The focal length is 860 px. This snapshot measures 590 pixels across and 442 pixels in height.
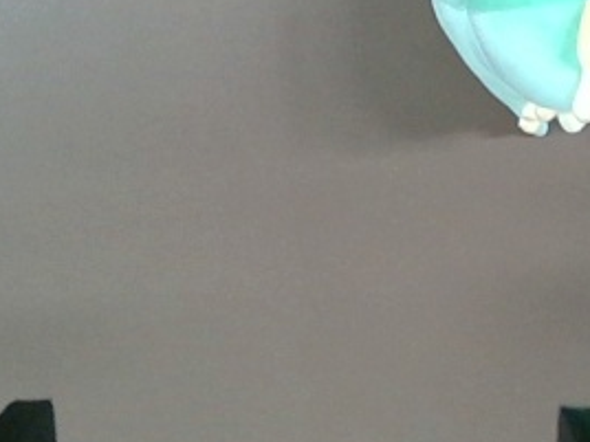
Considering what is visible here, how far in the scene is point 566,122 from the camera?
430 millimetres

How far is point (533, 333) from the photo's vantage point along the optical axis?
0.587 metres

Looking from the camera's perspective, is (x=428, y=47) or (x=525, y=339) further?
(x=525, y=339)

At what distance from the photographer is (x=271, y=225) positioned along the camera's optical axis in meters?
0.589

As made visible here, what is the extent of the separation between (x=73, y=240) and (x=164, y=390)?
123 millimetres

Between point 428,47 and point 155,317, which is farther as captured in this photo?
point 155,317

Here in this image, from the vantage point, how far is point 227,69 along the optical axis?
566mm

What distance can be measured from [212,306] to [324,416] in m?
0.111

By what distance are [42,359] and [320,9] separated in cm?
31.4

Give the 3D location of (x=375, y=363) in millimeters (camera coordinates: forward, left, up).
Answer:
(605, -57, -98)

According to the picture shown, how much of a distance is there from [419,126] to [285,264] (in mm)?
132

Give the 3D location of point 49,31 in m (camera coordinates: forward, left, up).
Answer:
(0.573, 0.163, 0.127)

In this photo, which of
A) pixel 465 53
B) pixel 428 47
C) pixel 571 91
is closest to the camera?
pixel 571 91

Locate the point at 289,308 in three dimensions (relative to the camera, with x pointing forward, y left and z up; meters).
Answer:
(0.602, 0.003, -0.059)

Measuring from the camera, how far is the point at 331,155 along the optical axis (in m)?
0.572

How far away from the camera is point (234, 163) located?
0.581 metres

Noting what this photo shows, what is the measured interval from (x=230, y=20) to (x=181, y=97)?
0.201 ft

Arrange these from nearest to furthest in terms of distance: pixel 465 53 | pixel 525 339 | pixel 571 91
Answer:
pixel 571 91 → pixel 465 53 → pixel 525 339

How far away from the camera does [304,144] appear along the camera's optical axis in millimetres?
572

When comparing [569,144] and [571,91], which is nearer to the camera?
[571,91]

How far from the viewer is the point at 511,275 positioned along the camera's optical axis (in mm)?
578

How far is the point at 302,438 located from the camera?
62.4cm

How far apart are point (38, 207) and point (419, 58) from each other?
11.00 inches
